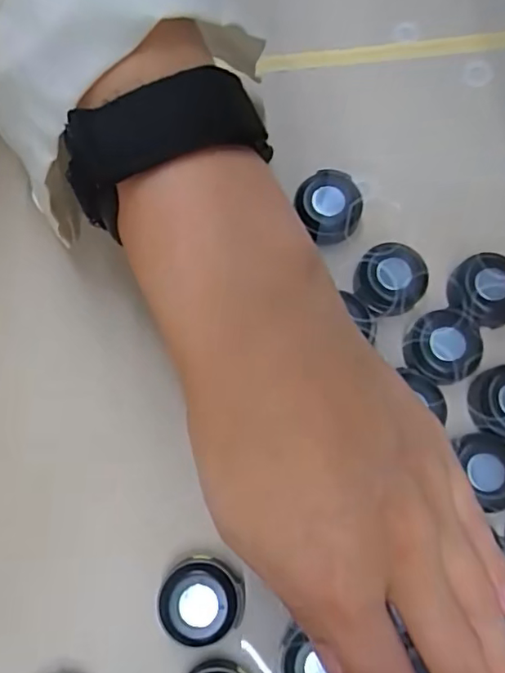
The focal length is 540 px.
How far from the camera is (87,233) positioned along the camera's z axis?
0.232 metres

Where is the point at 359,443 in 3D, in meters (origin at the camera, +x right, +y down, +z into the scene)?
(0.030, 0.030, 0.150)

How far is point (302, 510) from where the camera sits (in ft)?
0.483

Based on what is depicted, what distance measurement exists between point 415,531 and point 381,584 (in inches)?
0.70

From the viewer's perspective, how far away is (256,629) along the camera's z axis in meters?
0.200

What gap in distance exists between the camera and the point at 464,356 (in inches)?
8.31

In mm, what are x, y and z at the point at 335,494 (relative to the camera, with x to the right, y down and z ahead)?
(23, 43, 148)

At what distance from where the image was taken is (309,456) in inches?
5.73

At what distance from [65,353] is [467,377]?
16.7 centimetres

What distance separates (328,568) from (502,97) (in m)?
0.223

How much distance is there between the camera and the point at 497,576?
18.1 cm

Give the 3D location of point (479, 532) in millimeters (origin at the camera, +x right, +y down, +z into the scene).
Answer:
(76, 65, 179)

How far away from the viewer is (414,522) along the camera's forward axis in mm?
156

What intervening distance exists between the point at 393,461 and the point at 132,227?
99 mm

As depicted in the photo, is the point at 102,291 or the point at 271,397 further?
the point at 102,291

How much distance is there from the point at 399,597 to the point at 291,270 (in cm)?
9.8

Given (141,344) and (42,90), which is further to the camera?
(141,344)

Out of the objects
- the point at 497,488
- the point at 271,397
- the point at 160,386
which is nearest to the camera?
the point at 271,397

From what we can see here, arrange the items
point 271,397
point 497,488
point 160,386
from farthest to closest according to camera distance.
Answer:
point 160,386 > point 497,488 > point 271,397

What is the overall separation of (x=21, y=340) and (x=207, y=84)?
136 mm

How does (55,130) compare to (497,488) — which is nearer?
(55,130)

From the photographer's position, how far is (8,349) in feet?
0.747

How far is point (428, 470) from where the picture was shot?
0.539ft
